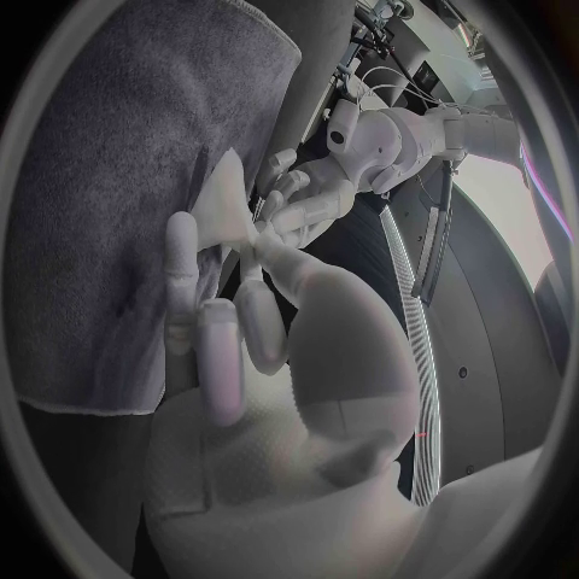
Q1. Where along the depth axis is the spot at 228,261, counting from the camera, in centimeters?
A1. 36.0

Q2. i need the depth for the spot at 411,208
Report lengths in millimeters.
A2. 1524

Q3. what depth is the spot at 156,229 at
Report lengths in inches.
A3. 3.4

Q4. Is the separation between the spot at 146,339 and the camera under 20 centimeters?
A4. yes

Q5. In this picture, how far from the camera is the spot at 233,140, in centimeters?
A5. 12.5

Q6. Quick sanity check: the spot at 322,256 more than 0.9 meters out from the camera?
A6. yes

